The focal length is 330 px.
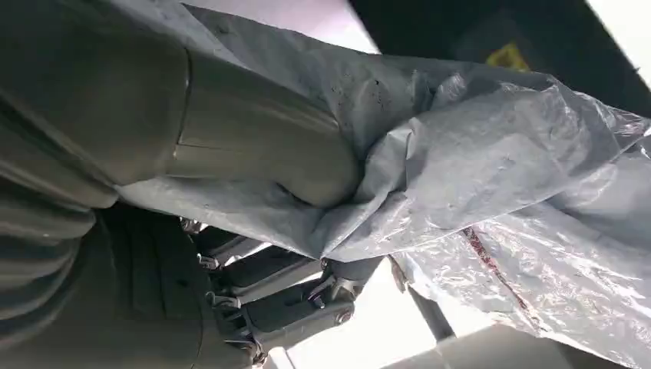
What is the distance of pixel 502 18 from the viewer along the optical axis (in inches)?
10.61

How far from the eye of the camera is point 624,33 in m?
0.24

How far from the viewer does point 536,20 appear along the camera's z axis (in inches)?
10.25

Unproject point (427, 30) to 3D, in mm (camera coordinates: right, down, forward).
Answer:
(90, -138, 292)

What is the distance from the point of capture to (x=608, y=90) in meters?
0.24

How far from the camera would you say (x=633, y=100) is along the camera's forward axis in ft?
0.79

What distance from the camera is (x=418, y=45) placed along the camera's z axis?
29.6cm

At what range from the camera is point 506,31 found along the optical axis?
0.27 m

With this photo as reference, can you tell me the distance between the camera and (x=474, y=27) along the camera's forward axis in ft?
0.91

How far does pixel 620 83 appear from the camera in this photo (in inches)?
9.54
